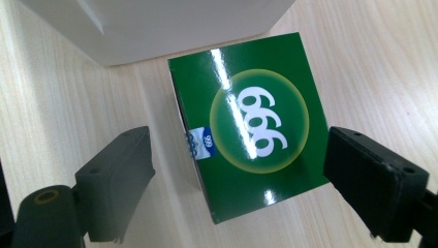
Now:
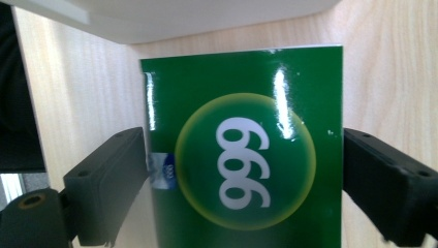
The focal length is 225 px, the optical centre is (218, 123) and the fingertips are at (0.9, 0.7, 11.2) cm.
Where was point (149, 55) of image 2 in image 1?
[129, 75]
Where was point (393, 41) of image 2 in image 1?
[310, 51]
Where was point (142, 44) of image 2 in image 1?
[121, 66]
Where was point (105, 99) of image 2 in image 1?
[86, 119]
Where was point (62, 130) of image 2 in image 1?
[34, 158]
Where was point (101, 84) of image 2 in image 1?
[81, 105]
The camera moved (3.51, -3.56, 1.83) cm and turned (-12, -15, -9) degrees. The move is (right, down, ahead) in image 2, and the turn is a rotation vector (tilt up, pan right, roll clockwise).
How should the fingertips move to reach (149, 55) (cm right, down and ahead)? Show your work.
Match in image 1: (129, 75)
Lens distortion: small
Without the rotation = (129, 75) rotated by (12, 15, 9) degrees = (200, 18)
Disparity in x = 200 - 149 = 51 px
Pixels from centre = 200 - 218 = -18 px
Depth = (focal length · move right - pixels from centre · move ahead) / disparity = (225 · 3.51 - (-18) · 1.83) / 51 = (789.75 - (-32.94)) / 51 = 822.69 / 51 = 16.1 cm
Right of the camera = (x - centre x) · depth / focal length = (149 - 218) · 16.1 / 225 = -4.9 cm
Down from the camera = (y - centre y) · depth / focal length = (55 - 123) · 16.1 / 225 = -4.9 cm
From the fingertips = (right, down, depth) - fingertips = (-4.9, -4.9, 16.1) - (0.9, 0.7, 11.2) = (-5.8, -5.6, 4.9) cm
If I closed now, would that point be between the fingertips? no
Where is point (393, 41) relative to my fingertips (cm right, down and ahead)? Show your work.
Match in image 1: (310, 51)
Lens distortion: small
Without the rotation = (310, 51) rotated by (12, 15, 9) degrees = (422, 1)
Disparity in y = 1 - 41 = -40 px
Pixels from centre = 1 - 123 = -122 px
Depth = (focal length · move down - pixels from centre · move ahead) / disparity = (225 · (-3.56) - (-122) · 1.83) / (-40) = (-801 - (-223.26)) / (-40) = -577.74 / (-40) = 14.4 cm
Right of the camera = (x - centre x) · depth / focal length = (393 - 218) · 14.4 / 225 = 11.2 cm
Down from the camera = (y - centre y) · depth / focal length = (41 - 123) · 14.4 / 225 = -5.2 cm
From the fingertips = (right, down, depth) - fingertips = (11.2, -5.2, 14.4) - (0.9, 0.7, 11.2) = (10.3, -5.9, 3.2) cm
If I closed now, would that point be between the fingertips? no
